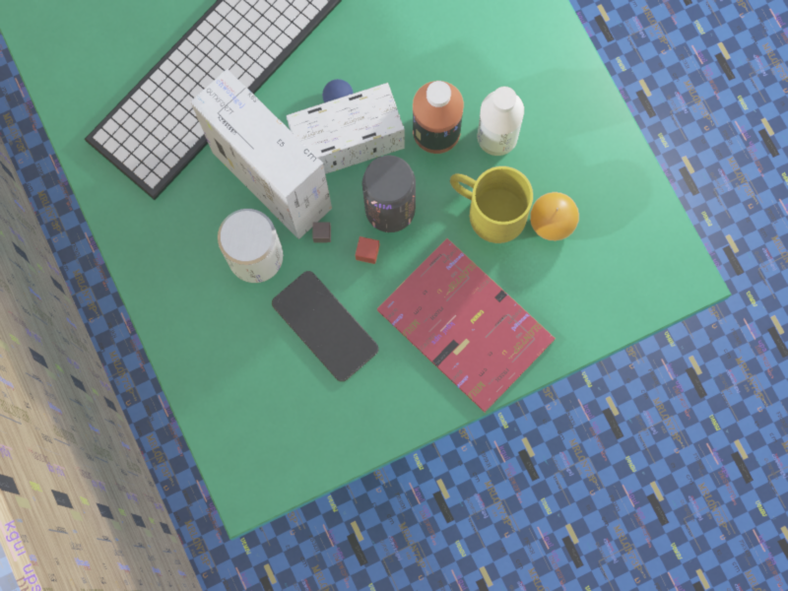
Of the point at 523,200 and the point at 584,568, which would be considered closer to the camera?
the point at 523,200

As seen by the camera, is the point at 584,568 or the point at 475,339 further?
the point at 584,568

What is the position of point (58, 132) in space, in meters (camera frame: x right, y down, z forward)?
(-0.463, -0.225, 1.891)

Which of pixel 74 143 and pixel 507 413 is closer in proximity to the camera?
pixel 74 143

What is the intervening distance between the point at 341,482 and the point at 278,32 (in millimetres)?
626

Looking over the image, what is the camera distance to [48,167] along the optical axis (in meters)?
2.559

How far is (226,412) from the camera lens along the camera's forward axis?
5.922 ft

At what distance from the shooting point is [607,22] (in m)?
2.609

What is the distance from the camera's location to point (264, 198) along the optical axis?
181.6 centimetres

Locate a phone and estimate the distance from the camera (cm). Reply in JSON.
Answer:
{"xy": [325, 326], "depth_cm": 182.0}

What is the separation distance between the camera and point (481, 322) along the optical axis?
181.6 centimetres

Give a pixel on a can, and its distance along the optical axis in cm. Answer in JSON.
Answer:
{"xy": [250, 245], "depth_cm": 174.0}

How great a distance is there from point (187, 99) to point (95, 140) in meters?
0.138

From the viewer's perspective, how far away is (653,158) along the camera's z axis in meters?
1.873

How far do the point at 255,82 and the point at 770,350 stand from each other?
3.662 ft

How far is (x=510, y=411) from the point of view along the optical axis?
2451 mm

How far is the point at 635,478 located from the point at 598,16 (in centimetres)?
87.6

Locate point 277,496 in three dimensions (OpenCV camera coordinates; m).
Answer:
(-0.152, 0.262, 1.781)

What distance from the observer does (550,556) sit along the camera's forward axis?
2.395 metres
